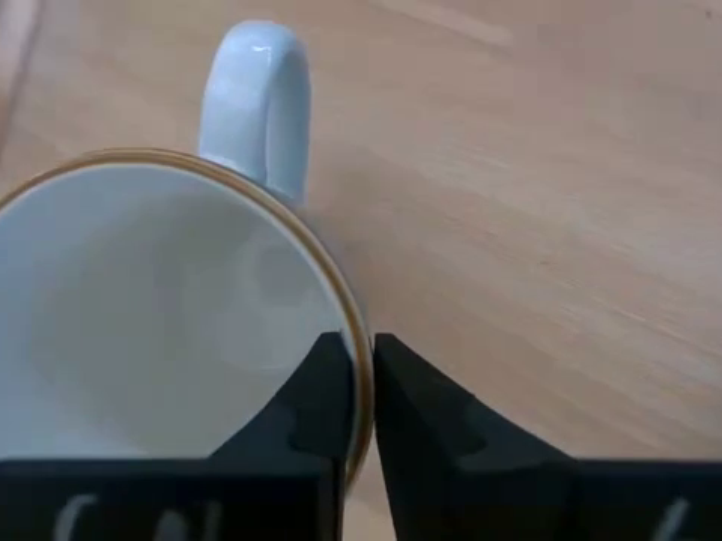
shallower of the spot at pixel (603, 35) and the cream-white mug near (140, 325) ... cream-white mug near (140, 325)
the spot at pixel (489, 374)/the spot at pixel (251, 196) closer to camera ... spot at pixel (251, 196)
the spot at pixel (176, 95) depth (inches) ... 9.4
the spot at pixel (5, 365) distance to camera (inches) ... 4.1
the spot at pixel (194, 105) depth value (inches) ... 9.4
